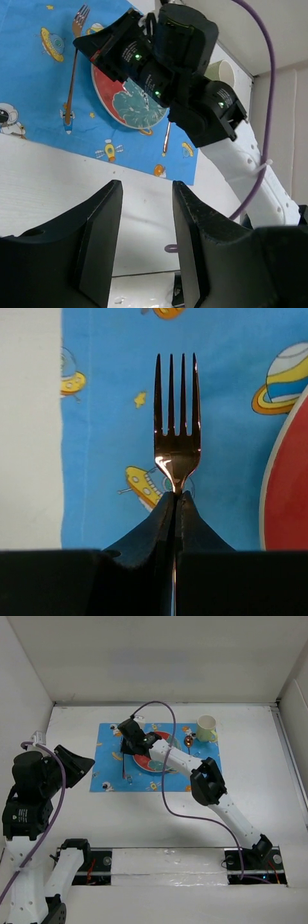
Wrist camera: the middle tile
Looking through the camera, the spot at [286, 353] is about 5.8 inches away.
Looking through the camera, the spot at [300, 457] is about 5.3 inches away.
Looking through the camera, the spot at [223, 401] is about 6.6 inches away.
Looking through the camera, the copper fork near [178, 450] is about 5.8 inches away.
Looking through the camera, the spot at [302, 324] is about 5.5 inches away.
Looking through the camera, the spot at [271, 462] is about 5.4 inches away.
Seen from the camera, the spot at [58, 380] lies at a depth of 9.4 inches.
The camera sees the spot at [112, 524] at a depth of 9.0 inches.
